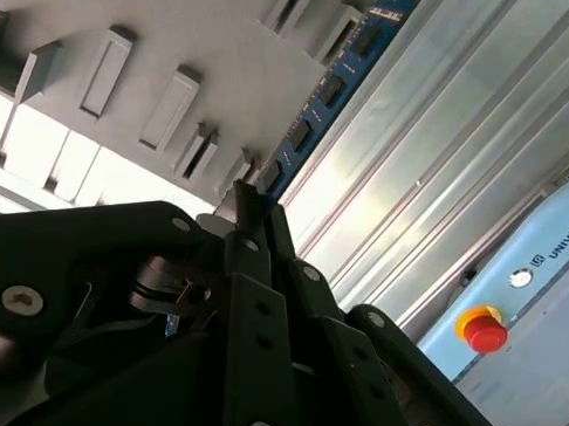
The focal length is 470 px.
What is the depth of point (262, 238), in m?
0.137
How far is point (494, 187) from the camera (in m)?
0.348
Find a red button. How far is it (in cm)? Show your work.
Pixel: (485, 335)
Endpoints: (471, 320), (499, 348)
Apparent span = √((499 - 471)² + (348 - 320)²) = 40 px
Physical span ≈ 2.9 cm
Distance = focal length · physical span / apparent span = 470 · 2.9 / 40 = 34.1 cm
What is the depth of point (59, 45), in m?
0.293
